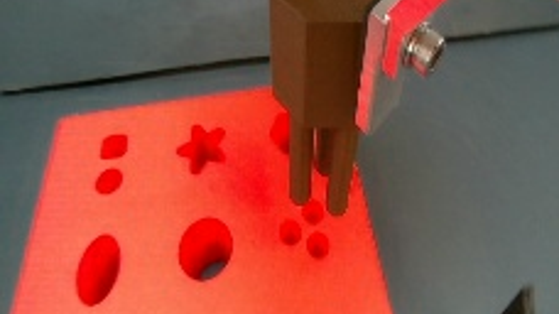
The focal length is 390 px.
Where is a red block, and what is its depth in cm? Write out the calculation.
Pixel: (182, 302)
Endpoints: (23, 271), (381, 271)
Size in the image = 381 − 23 = 358 px
True size ≈ 23.0 cm
Depth = focal length × true size / size in the image = 390 × 23.0 / 358 = 25.1 cm
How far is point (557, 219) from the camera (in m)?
0.326
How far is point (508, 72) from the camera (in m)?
0.415
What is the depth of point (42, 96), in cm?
38.5
